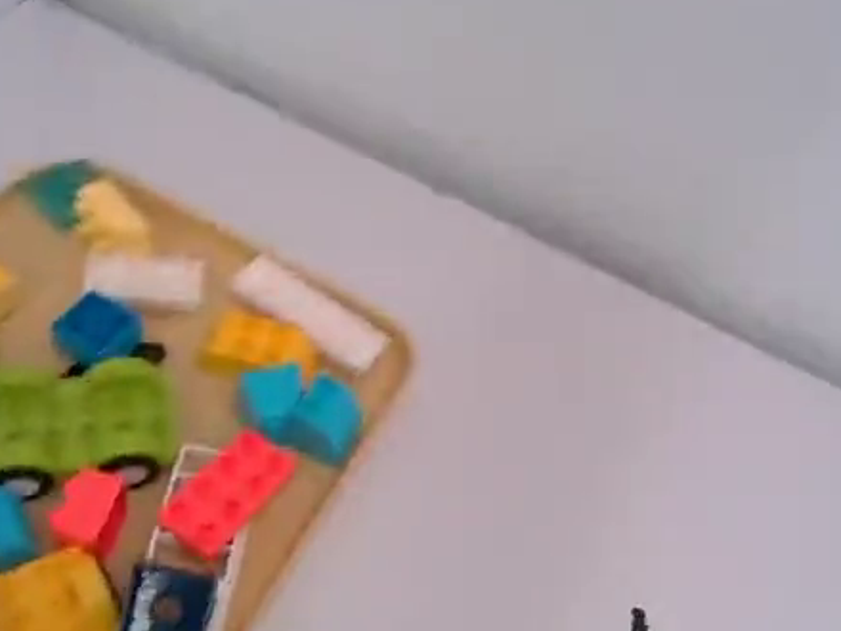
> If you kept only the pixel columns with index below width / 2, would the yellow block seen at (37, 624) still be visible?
Yes
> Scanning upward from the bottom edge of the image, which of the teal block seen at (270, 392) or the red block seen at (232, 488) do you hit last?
The teal block
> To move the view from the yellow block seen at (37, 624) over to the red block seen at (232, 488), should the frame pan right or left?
Right
